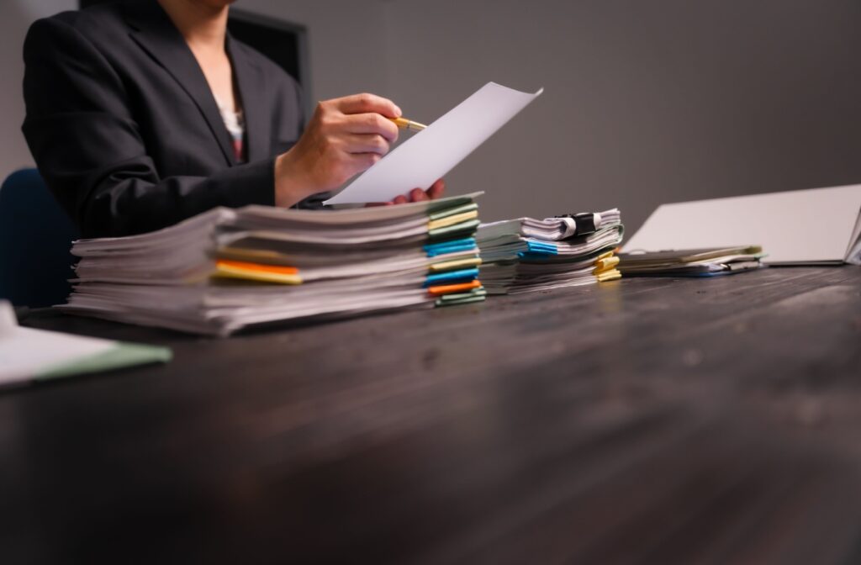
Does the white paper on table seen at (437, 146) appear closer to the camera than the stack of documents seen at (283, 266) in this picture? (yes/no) no
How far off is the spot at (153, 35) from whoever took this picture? roughly 131.5 centimetres
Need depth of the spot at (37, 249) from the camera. roughly 143.3 centimetres
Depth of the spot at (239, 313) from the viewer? roughly 71.4 centimetres
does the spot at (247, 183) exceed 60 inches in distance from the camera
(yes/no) no
